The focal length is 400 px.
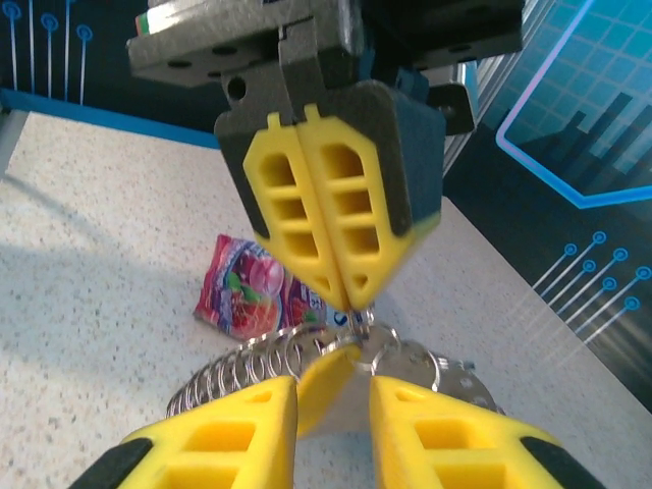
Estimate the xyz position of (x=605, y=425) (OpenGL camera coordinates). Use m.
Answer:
(0.312, -0.198, -0.442)

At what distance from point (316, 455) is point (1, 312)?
0.794 feet

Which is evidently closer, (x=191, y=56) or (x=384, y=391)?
(x=384, y=391)

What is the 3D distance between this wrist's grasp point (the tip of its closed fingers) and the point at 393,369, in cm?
3.7

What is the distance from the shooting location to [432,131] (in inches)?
4.50

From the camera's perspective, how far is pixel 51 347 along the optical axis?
269 mm

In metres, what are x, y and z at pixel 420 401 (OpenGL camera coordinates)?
(0.018, -0.030, -0.077)

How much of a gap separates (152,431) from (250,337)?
0.869ft

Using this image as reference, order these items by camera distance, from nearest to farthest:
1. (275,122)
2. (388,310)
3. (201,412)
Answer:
(201,412), (275,122), (388,310)

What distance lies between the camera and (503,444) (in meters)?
0.06

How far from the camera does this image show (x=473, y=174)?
77.6 cm

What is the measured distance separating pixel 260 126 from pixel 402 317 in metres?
0.38

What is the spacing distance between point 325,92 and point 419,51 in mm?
46

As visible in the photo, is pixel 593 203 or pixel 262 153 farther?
pixel 593 203

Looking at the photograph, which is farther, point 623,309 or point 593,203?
point 593,203

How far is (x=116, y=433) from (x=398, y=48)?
263 mm

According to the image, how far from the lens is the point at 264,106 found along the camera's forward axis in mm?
100

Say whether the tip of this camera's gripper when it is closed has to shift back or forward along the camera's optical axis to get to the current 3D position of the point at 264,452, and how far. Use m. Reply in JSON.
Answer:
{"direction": "back", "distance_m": 0.032}

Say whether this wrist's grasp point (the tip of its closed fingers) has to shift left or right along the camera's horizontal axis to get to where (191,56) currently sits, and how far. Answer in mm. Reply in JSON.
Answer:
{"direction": "left", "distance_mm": 36}

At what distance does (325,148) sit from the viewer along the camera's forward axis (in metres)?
0.10

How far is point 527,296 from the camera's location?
24.19 inches

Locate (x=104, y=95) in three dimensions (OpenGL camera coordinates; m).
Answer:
(-0.315, 0.217, -0.558)

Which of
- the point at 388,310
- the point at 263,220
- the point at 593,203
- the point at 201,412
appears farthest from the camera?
the point at 593,203

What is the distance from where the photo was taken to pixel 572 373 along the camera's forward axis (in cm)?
49.8

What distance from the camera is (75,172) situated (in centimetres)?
42.0

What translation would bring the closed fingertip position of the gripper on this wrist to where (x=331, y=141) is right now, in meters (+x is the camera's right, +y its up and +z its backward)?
(0.000, 0.060, -0.003)

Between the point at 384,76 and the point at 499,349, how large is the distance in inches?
17.49
